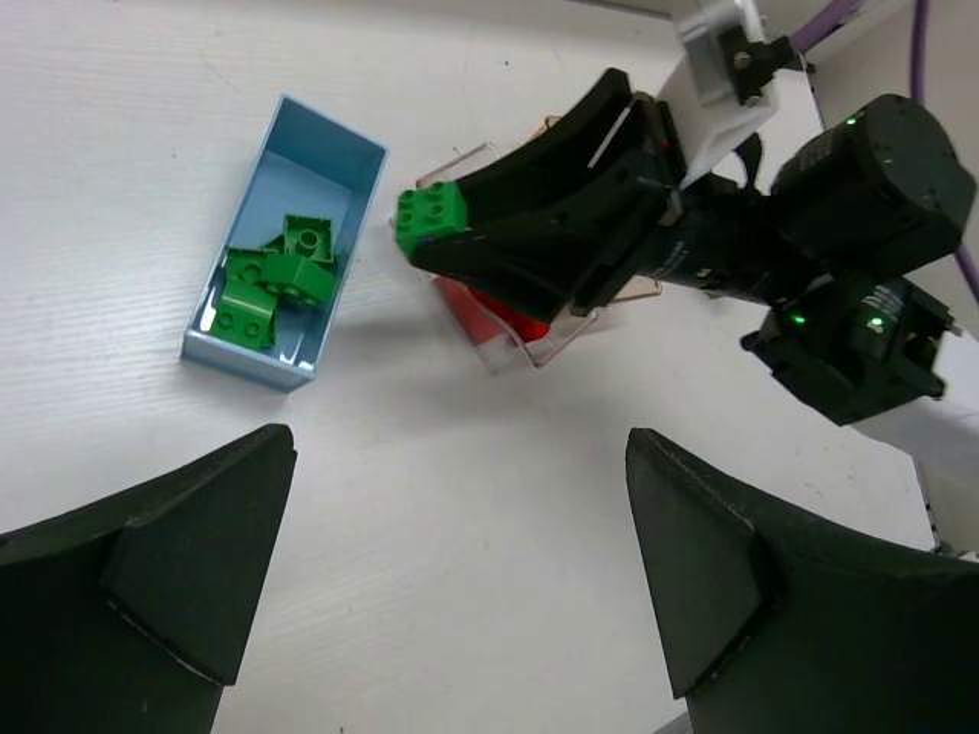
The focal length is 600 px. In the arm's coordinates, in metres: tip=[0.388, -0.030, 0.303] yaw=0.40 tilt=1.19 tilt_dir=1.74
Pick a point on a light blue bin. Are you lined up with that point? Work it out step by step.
Light blue bin: at (317, 168)
Where the gripper would land if lowered vertically: (258, 490)
Gap right in the image ≈ 0.018 m
Gap up in the image ≈ 0.231 m
Image right, in the arm's axes = (cos(yaw), sin(yaw)) = (cos(0.40), sin(0.40)) = (0.921, 0.389)
Image up, in the arm's axes = (-sin(yaw), cos(yaw)) = (-0.389, 0.921)
Move = gap right × image right + gap up × image up = 0.018 × (0.921, 0.389) + 0.231 × (-0.389, 0.921) = (-0.073, 0.220) m
Target = tip + move = (0.388, -0.030) + (-0.073, 0.220) = (0.315, 0.190) m
Distance to move = √((-0.073)² + 0.220²) = 0.232 m
Lined up (within 0.02 m)? 0.232 ≥ 0.02, so no
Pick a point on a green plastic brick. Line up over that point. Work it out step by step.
Green plastic brick: at (430, 213)
Where the gripper would land if lowered vertically: (258, 490)
Gap right in the image ≈ 0.043 m
Gap up in the image ≈ 0.130 m
Image right, in the arm's axes = (cos(yaw), sin(yaw)) = (cos(0.40), sin(0.40)) = (0.921, 0.389)
Image up, in the arm's axes = (-sin(yaw), cos(yaw)) = (-0.389, 0.921)
Move = gap right × image right + gap up × image up = 0.043 × (0.921, 0.389) + 0.130 × (-0.389, 0.921) = (-0.011, 0.136) m
Target = tip + move = (0.388, -0.030) + (-0.011, 0.136) = (0.377, 0.106) m
Distance to move = √((-0.011)² + 0.136²) = 0.136 m
Lined up before the move (within 0.02 m)? 0.136 ≥ 0.02, so no
